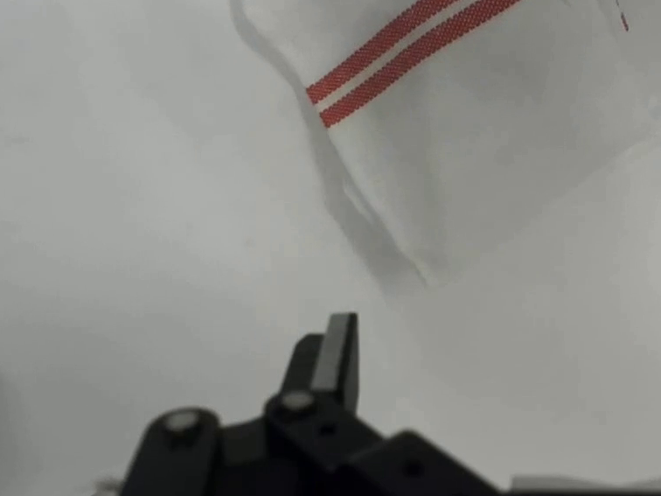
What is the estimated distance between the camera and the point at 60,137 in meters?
0.37

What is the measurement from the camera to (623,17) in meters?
0.31

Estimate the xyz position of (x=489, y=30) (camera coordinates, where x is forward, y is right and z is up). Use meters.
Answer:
(0.312, 0.078, 0.107)

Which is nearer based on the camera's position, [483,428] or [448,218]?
[448,218]

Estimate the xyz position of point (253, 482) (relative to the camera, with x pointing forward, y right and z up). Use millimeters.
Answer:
(111, -13, -40)

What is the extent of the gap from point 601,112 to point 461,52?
3.19 inches

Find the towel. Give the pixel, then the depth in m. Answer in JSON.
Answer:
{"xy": [497, 134], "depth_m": 0.336}

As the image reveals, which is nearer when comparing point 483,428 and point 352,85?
point 352,85

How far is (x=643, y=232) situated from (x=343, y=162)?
0.18 meters

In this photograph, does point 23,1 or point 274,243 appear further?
point 274,243

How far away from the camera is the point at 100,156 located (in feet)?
1.24

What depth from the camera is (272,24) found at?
12.95 inches

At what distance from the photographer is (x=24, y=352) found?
44.8cm

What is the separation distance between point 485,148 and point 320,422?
0.853 ft

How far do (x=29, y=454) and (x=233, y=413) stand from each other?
155 millimetres

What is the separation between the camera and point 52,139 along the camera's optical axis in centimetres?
37.4

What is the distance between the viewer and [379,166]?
35.0cm

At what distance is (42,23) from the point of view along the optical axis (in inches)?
13.56
